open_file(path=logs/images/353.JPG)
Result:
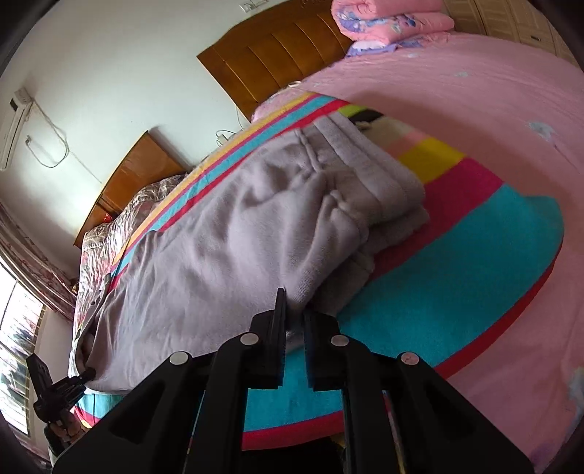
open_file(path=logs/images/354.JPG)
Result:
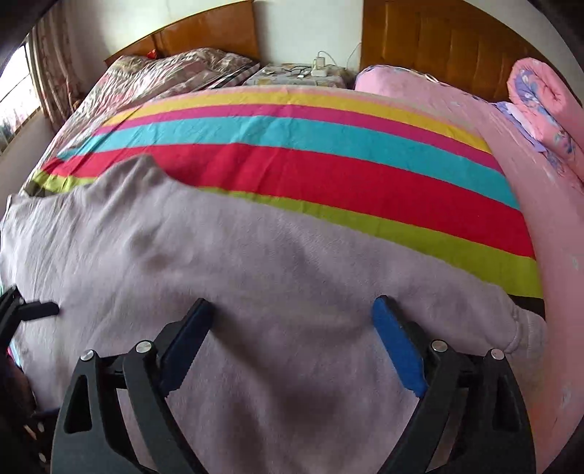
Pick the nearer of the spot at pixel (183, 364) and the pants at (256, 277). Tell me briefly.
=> The spot at pixel (183, 364) is nearer the lens.
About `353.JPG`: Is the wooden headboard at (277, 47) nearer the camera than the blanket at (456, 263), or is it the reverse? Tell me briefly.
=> That would be the blanket.
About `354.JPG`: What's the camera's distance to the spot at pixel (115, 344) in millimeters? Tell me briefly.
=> The depth is 97 mm.
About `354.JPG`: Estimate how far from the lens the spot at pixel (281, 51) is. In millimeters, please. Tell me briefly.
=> That's 1007 mm.
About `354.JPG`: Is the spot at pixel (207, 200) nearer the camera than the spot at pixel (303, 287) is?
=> no
